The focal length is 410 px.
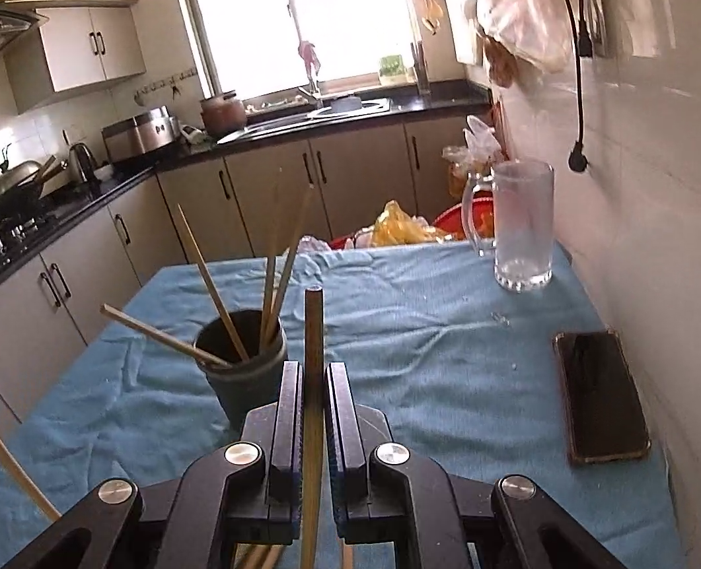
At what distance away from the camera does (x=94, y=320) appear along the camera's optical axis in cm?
121.2

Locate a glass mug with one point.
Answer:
[522,229]

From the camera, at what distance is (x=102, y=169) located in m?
1.618

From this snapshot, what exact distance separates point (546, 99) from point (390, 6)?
1.348m

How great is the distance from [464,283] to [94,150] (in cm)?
211.6

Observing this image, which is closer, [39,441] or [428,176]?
[39,441]

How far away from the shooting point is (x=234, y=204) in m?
1.645

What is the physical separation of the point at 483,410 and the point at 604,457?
0.124m

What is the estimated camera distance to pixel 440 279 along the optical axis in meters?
0.542

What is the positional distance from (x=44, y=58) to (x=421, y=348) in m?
1.804

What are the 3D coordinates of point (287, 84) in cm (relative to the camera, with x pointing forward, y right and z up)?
(194.7, -31.8, 106.3)

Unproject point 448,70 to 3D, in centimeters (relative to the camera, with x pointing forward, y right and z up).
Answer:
(166.5, 47.9, 98.5)

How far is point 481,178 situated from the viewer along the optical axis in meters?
0.474

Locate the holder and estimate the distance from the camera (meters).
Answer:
[235,387], 0.316 meters

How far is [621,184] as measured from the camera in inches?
19.48

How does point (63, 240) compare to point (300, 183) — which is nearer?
point (63, 240)

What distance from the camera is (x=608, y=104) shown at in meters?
0.475

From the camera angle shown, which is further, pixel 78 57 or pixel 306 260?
pixel 78 57

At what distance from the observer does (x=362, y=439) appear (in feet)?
0.294

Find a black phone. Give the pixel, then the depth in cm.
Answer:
(602, 397), 31.0 cm
